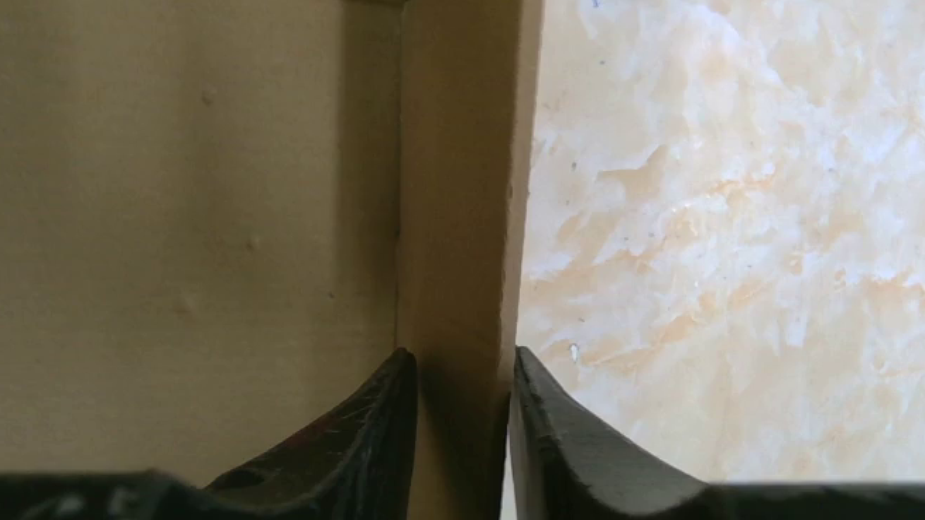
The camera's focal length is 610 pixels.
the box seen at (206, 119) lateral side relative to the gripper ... Left
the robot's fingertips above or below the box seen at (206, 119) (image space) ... Below
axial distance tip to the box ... 3.7 centimeters
